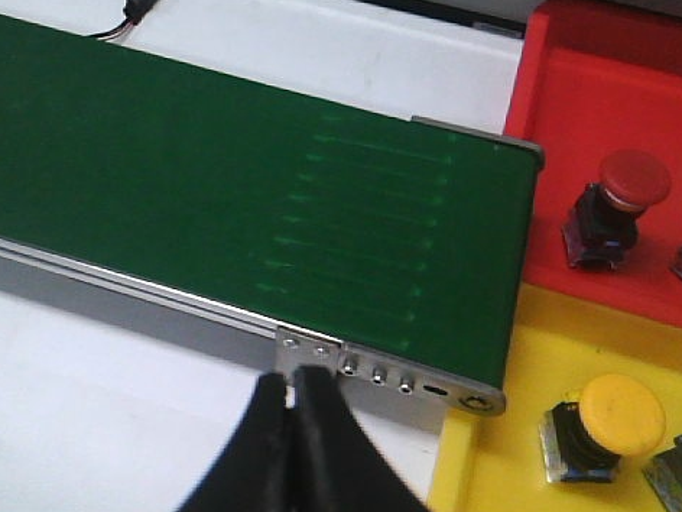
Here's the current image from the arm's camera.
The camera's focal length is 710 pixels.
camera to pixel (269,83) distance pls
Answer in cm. 52.0 cm
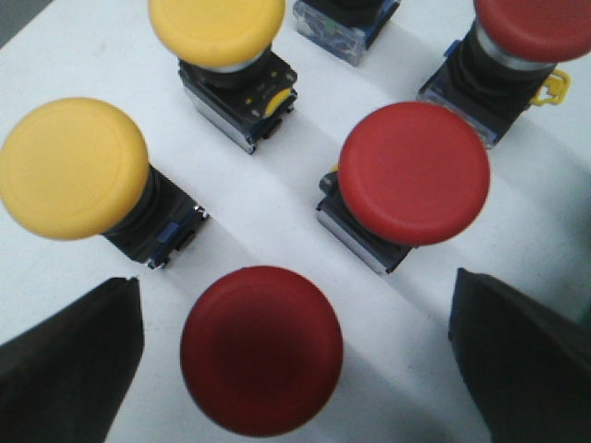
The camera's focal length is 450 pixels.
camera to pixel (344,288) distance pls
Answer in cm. 18.2 cm
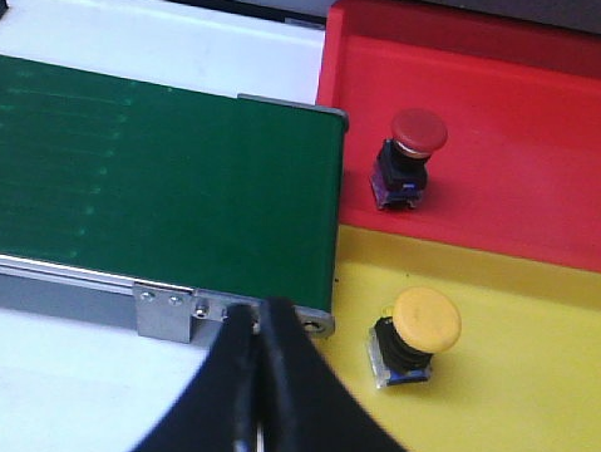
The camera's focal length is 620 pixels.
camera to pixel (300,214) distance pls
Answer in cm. 37.7 cm
